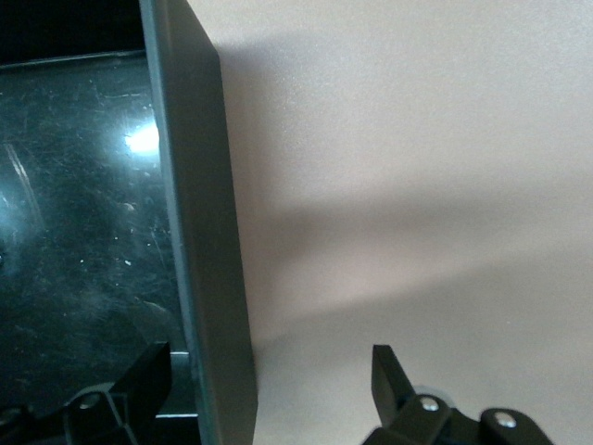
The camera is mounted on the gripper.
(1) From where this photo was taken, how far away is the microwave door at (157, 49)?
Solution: I don't see the microwave door anywhere in the frame.
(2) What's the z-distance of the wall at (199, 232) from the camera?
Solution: The wall at (199, 232) sits about 11.9 cm away.
